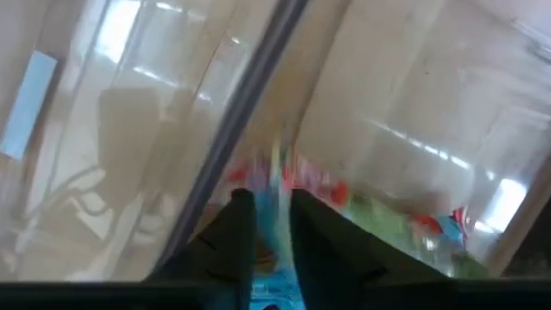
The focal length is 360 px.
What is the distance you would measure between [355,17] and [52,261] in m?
0.173

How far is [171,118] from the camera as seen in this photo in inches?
5.88

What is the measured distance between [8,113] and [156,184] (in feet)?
0.220

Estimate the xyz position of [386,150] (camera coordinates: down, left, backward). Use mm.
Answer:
(-2, -51, -169)

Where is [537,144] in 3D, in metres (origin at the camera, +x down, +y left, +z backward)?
(-0.005, -0.125, -0.180)

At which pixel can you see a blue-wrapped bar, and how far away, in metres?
[274,283], 0.128 metres

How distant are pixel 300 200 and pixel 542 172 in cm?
15.2

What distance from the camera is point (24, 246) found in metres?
0.152

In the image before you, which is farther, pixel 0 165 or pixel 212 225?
pixel 0 165

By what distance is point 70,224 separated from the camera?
6.02 inches

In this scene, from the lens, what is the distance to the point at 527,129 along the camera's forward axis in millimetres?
177

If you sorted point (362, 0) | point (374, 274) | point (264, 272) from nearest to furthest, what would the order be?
point (374, 274)
point (264, 272)
point (362, 0)

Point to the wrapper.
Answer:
(274, 248)

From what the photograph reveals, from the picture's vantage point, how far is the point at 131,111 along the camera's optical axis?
0.146m

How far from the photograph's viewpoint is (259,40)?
0.148m

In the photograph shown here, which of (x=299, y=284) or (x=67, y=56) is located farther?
(x=67, y=56)

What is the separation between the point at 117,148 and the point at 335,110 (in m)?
0.097

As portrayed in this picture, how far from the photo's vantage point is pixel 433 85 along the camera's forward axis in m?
0.165

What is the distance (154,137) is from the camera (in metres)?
0.150
